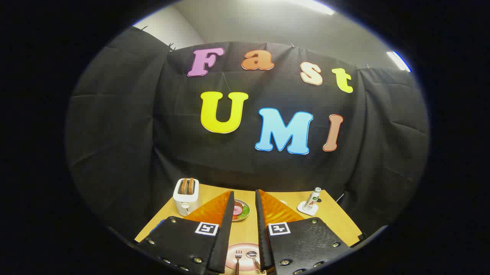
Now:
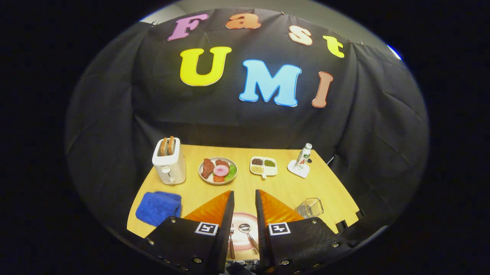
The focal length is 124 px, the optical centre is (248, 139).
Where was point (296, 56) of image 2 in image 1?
[307, 98]
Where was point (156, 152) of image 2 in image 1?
[176, 190]
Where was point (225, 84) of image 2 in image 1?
[242, 132]
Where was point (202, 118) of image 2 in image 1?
[220, 162]
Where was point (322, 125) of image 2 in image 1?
[333, 167]
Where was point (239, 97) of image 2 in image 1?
[255, 146]
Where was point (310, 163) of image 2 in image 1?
[320, 202]
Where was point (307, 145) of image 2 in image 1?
[317, 189]
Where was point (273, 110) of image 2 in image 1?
[286, 158]
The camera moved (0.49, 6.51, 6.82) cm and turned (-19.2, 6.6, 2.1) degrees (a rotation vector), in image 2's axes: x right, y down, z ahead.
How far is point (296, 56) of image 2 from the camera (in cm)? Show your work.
Match in image 1: (307, 98)
Lens distortion: too large to triangulate
Depth ≈ 52.4 cm
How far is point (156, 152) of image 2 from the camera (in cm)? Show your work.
Match in image 1: (176, 190)
Lens distortion: too large to triangulate
Depth ≈ 40.6 cm
